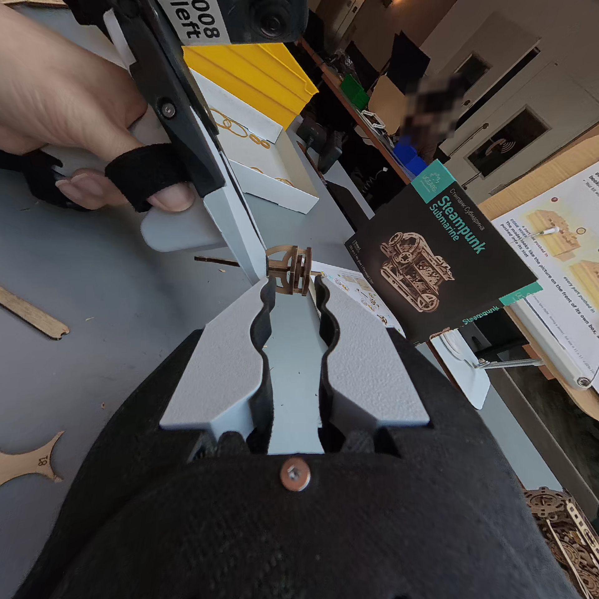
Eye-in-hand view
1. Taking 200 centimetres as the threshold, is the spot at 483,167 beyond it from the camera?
Yes.
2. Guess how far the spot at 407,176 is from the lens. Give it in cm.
163.5 centimetres.
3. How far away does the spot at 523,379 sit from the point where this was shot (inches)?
132.2 inches.
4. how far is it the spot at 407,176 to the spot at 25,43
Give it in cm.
186.6 centimetres.
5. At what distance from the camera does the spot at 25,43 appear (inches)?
4.3 inches.
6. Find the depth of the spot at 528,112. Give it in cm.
330.0 centimetres.
